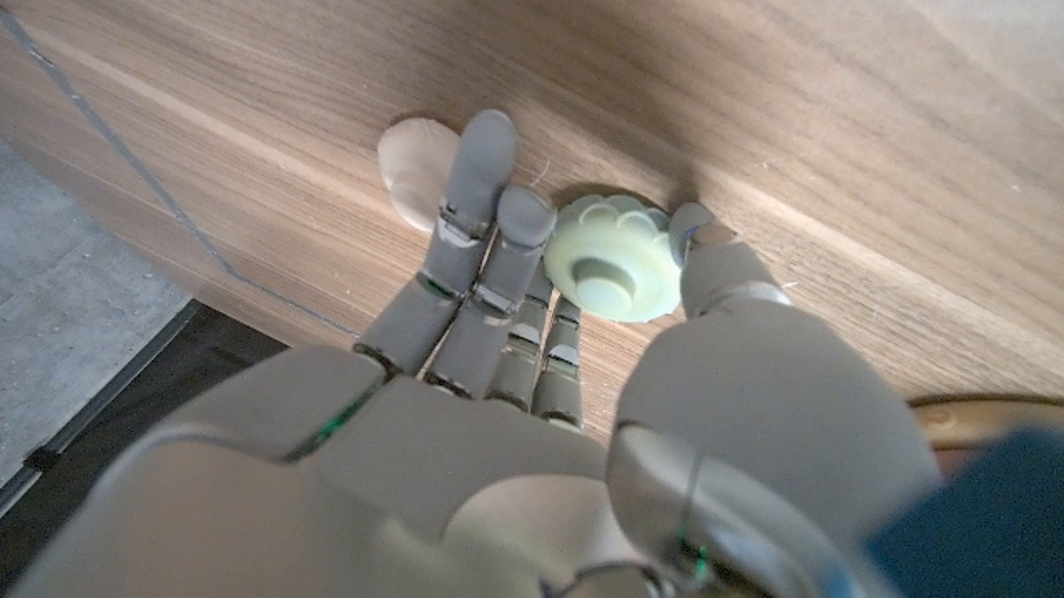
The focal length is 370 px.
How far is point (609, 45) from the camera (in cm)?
10.8
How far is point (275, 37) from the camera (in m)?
0.150
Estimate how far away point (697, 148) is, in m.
0.121
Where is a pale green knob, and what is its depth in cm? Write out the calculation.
Location: (607, 256)
Edges: (611, 196), (611, 319)
Apparent size = 319 − 196 = 123 px
Actual size ≈ 4.5 cm
Depth = focal length × actual size ÷ apparent size = 370 × 4.5 ÷ 123 = 13.5 cm
